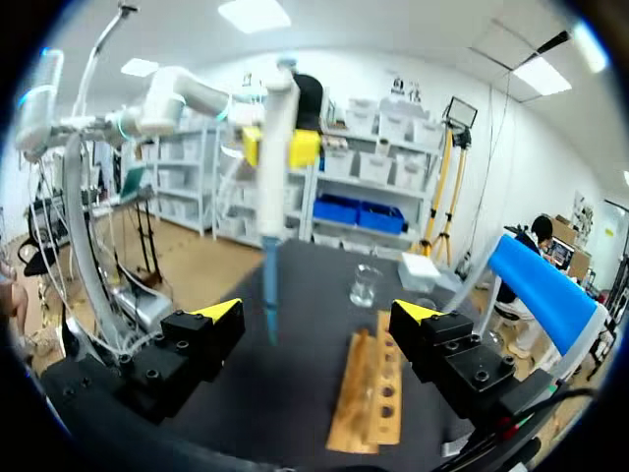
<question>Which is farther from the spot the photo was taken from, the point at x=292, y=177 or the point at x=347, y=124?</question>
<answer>point at x=292, y=177</answer>
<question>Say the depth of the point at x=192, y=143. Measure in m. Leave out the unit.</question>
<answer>2.08</answer>
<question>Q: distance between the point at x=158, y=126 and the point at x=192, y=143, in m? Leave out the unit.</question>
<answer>2.24</answer>
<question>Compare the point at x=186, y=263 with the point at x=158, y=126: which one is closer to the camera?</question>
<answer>point at x=158, y=126</answer>
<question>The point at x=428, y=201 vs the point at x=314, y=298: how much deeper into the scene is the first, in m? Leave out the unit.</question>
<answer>1.59</answer>
